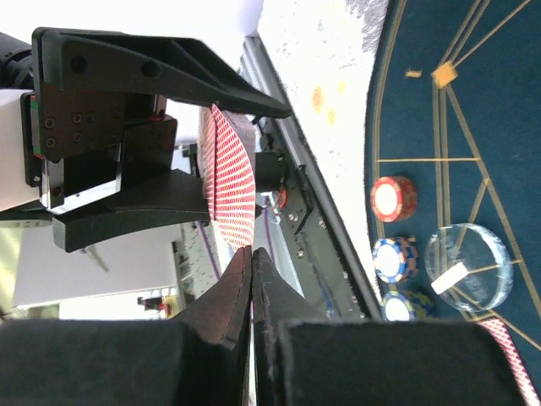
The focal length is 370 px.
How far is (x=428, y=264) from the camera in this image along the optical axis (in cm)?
29.8

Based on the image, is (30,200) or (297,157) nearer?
(30,200)

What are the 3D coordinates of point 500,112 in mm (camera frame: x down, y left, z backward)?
(-58, -149, -242)

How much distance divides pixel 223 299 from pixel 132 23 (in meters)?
0.68

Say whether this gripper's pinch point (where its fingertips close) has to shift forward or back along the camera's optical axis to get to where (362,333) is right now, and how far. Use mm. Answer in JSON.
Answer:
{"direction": "back", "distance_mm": 116}

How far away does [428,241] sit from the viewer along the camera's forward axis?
0.31 m

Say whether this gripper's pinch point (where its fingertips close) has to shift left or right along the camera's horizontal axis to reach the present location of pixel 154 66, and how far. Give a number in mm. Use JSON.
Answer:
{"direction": "left", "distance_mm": 49}

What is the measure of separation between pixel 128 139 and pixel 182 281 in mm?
2326

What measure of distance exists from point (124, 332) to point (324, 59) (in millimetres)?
464

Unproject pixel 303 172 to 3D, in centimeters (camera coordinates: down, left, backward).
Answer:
(-4.2, -4.5, -51.6)

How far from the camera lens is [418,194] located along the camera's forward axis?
314mm

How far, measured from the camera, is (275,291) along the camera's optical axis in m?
0.09

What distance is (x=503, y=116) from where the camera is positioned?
0.24 m

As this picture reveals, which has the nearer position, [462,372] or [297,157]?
[462,372]

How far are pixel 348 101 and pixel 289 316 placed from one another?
1.200 ft

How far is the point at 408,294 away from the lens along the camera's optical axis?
0.31 m

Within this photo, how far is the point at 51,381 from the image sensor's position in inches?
1.15

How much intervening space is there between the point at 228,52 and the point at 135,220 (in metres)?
0.62

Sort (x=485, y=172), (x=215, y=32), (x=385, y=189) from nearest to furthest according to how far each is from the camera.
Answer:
(x=485, y=172) < (x=385, y=189) < (x=215, y=32)

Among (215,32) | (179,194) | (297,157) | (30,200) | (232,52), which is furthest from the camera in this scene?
(232,52)

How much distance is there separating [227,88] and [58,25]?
560 millimetres

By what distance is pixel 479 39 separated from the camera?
0.828ft

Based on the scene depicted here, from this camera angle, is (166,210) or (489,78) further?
(489,78)

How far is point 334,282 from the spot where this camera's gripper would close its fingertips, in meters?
0.33

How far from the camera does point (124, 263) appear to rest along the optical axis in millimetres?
2384

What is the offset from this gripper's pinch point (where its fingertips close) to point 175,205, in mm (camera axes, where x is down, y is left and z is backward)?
(-18, 51, -71)

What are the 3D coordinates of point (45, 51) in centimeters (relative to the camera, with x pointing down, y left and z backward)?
(-6.3, 9.4, -14.7)
